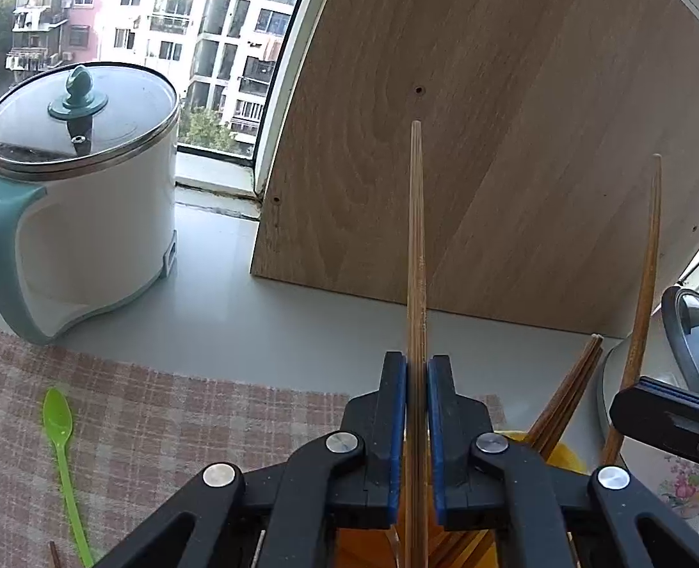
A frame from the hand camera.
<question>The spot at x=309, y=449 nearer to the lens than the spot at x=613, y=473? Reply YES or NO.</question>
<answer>NO</answer>
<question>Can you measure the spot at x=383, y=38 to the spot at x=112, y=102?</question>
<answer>204 mm</answer>
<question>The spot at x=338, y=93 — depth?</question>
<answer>266 mm</answer>
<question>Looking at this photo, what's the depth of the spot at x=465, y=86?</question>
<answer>264 mm</answer>
